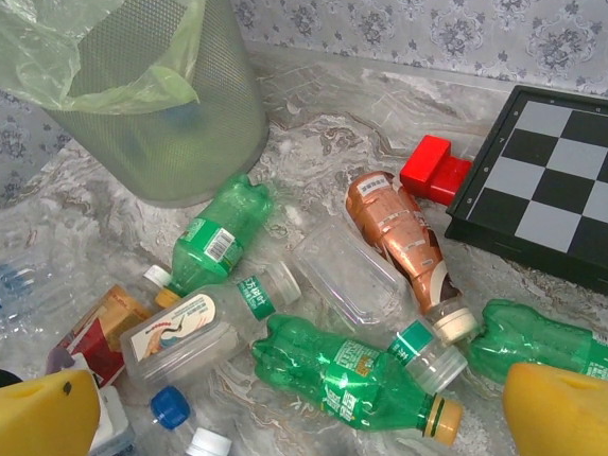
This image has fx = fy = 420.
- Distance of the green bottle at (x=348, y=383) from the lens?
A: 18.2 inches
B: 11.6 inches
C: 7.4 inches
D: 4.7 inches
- B
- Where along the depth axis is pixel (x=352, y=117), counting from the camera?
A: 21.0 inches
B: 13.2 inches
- A
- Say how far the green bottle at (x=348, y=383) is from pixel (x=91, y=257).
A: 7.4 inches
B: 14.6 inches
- B
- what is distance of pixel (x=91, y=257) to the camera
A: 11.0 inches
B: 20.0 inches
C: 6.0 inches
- B
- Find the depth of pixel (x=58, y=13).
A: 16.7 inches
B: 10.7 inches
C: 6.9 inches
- B
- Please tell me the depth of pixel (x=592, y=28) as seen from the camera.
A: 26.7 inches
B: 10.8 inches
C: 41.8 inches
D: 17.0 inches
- D
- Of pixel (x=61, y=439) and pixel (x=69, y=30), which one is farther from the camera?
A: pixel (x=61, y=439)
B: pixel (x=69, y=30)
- B
